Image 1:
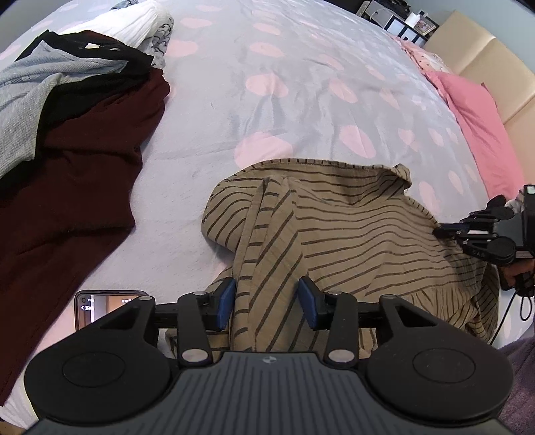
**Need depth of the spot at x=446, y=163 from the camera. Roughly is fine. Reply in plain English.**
Seen from the camera, the spot at x=446, y=163 lies at a depth of 49 centimetres.

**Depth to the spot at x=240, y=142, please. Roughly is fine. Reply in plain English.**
Seen from the camera, the spot at x=240, y=142 lies at a depth of 28 centimetres.

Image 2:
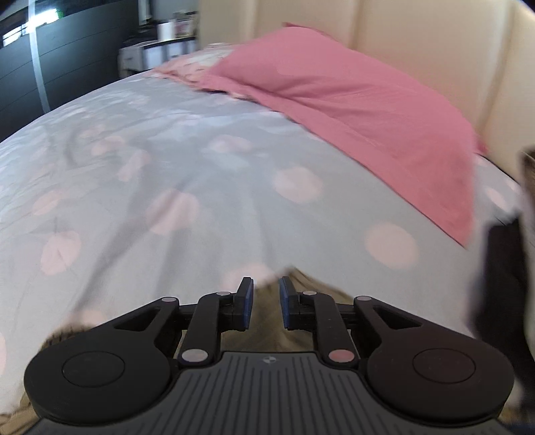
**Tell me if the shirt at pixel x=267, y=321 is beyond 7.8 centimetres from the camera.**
Yes.

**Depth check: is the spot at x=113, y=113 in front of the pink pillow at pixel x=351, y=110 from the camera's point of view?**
No.

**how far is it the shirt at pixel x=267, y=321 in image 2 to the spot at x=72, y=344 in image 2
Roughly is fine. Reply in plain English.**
The segment joining the shirt at pixel x=267, y=321 in image 2 and the spot at x=72, y=344 in image 2 has a length of 16 centimetres.

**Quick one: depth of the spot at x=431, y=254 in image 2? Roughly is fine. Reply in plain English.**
The spot at x=431, y=254 in image 2 has a depth from the camera of 26 centimetres.

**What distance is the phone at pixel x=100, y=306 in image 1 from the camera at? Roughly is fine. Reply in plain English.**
The camera's distance to the phone at pixel x=100, y=306 in image 1 comes out to 16 centimetres.

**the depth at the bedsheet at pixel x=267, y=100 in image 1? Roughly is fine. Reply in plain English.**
In camera coordinates, the bedsheet at pixel x=267, y=100 in image 1 has a depth of 33 centimetres.

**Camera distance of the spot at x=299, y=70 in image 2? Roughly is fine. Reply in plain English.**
The distance from the camera to the spot at x=299, y=70 in image 2 is 49 centimetres.

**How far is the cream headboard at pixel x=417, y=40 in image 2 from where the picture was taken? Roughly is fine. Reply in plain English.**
As far as I can tell, the cream headboard at pixel x=417, y=40 in image 2 is 46 centimetres from the camera.

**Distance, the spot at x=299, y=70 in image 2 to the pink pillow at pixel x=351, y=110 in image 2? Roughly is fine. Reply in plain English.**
As the crow flies, the spot at x=299, y=70 in image 2 to the pink pillow at pixel x=351, y=110 in image 2 is 17 centimetres.

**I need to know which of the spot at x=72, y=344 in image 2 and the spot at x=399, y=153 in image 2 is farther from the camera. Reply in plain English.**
In terms of distance to the camera, between the spot at x=72, y=344 in image 2 and the spot at x=399, y=153 in image 2 the larger belongs to the spot at x=399, y=153 in image 2.

